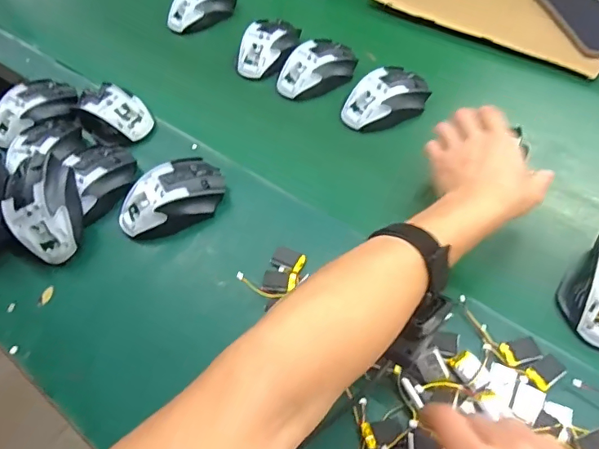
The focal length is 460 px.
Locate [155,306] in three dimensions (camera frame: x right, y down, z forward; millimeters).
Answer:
(-141, 81, 457)

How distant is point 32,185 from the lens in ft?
1.557

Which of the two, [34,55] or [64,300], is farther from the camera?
[34,55]

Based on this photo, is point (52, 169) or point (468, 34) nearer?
point (52, 169)

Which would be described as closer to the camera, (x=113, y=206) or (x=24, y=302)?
(x=24, y=302)

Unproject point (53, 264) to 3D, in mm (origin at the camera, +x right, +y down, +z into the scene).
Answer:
(-262, 42, 495)

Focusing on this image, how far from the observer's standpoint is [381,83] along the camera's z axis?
1.881ft

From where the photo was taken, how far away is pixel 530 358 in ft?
1.275

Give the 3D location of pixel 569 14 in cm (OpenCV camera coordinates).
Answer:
(38.5, -30.0, 66.4)

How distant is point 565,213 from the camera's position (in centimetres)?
48.7

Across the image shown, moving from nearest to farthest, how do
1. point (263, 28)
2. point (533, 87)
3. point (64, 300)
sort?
point (64, 300) → point (533, 87) → point (263, 28)

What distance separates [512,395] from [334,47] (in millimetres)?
472

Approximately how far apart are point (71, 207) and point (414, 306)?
0.361 meters

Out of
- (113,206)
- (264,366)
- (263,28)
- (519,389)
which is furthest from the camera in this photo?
(263,28)

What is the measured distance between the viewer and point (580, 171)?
52.0 cm

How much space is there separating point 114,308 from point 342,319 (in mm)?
287

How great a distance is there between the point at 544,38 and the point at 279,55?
1.200ft

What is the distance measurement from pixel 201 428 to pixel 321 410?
7.8 cm

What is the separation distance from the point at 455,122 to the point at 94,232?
39.7 centimetres

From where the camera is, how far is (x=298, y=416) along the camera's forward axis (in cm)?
24.4

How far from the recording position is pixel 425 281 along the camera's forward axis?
31.9cm

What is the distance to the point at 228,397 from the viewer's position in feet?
0.740

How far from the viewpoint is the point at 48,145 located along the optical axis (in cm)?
54.9
